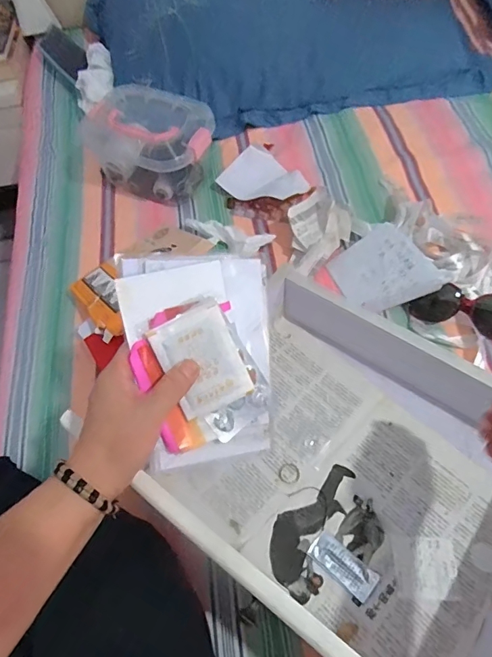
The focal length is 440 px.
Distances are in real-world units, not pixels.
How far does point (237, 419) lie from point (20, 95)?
951 millimetres

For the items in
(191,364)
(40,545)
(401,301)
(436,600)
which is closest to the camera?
(40,545)

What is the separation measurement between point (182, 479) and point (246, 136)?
0.62m

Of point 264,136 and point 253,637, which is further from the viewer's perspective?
point 264,136

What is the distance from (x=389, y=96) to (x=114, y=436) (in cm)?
80.3

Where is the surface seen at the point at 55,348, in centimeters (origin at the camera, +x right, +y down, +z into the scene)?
(-27.2, 2.9, 61.7)

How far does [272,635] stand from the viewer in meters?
0.42

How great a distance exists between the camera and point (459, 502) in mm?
467

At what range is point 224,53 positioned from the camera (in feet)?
2.63

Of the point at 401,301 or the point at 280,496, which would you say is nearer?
the point at 280,496

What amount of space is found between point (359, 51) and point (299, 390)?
0.65m

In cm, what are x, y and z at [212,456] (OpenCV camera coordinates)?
(-2.9, 11.1, 37.5)

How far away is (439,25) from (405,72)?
122 mm

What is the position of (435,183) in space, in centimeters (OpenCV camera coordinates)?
(30.0, -22.9, 71.8)

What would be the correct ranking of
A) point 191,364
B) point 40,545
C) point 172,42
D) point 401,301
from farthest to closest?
point 172,42 → point 401,301 → point 191,364 → point 40,545

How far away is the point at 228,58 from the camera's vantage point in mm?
804

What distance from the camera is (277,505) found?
1.547 feet

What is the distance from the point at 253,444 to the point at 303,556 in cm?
15.1

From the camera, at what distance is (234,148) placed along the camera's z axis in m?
0.80

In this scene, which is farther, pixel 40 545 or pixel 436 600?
pixel 436 600

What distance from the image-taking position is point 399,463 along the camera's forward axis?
19.38 inches

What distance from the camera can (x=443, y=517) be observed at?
18.10 inches

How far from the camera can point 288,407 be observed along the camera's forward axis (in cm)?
53.2
